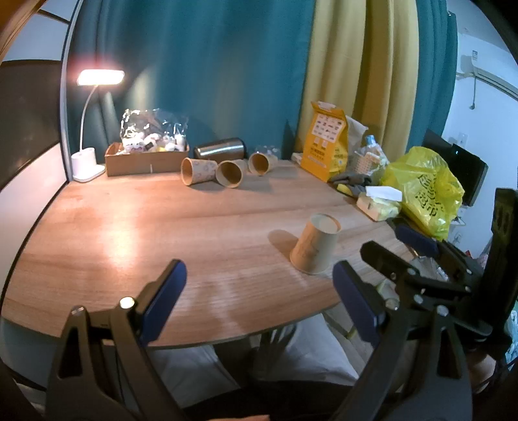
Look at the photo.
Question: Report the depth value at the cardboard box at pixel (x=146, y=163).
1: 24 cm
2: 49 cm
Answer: 2

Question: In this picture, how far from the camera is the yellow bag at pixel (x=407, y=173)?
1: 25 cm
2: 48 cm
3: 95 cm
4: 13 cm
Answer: 2

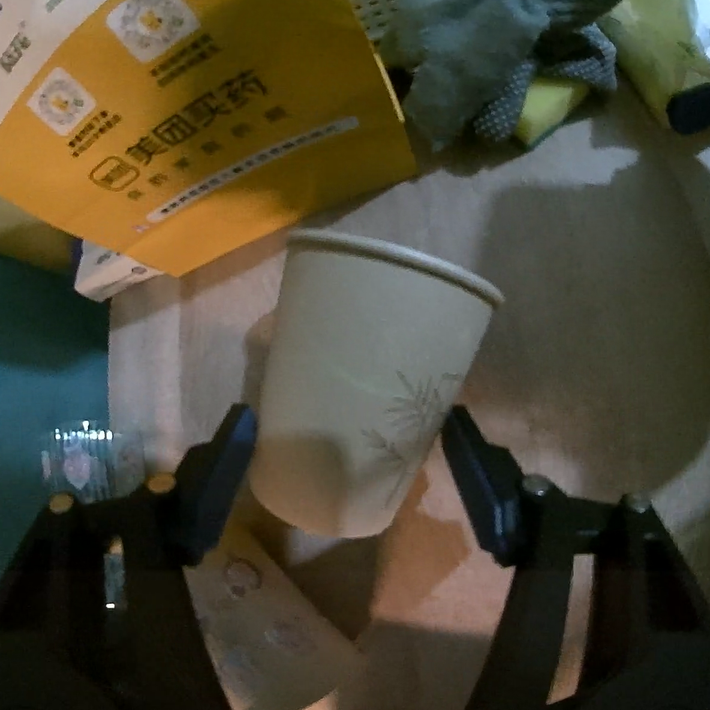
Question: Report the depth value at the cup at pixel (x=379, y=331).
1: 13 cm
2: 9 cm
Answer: 2

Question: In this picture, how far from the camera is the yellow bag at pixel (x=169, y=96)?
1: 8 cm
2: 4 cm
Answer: 1

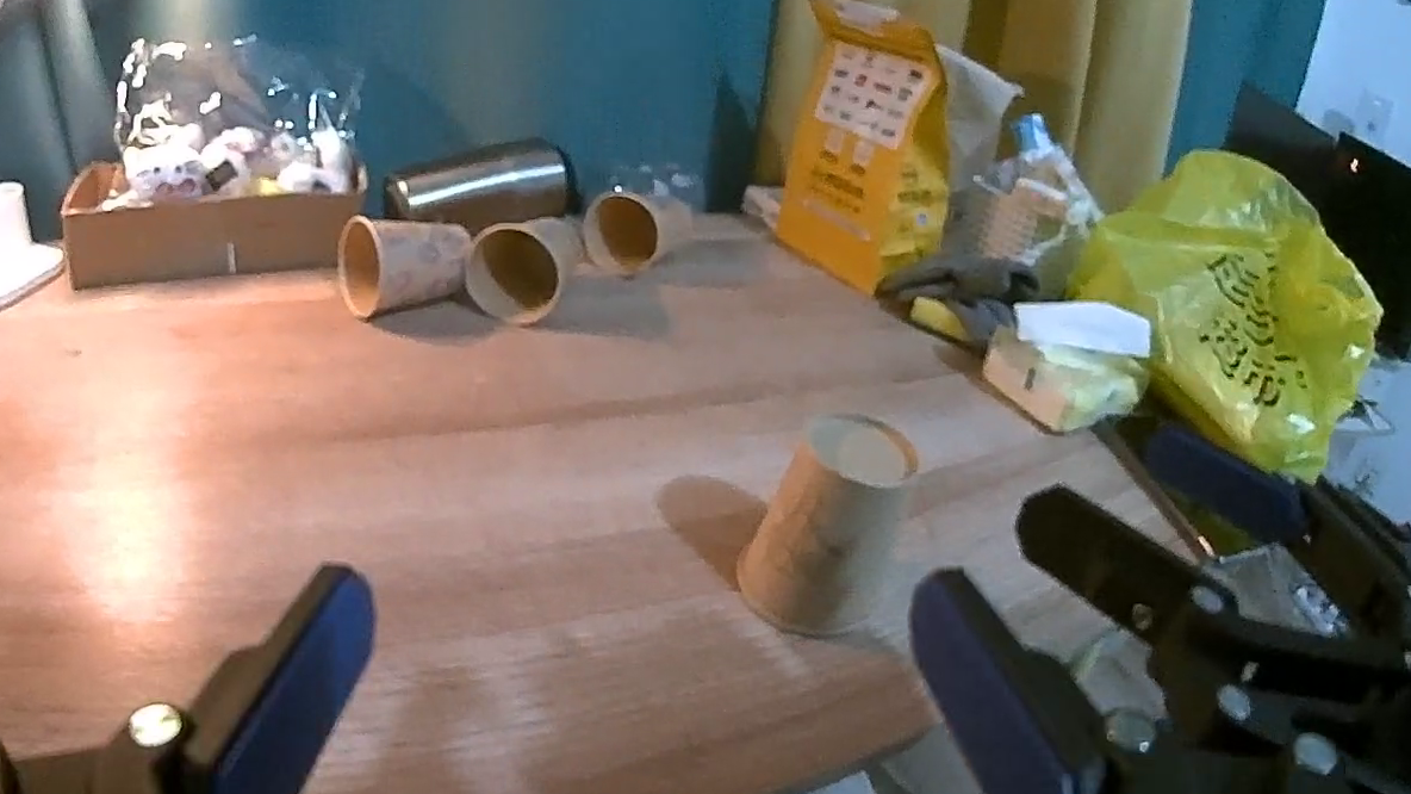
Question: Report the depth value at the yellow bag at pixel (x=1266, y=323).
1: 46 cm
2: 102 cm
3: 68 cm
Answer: 1

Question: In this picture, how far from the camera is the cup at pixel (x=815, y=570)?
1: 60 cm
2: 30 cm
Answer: 2

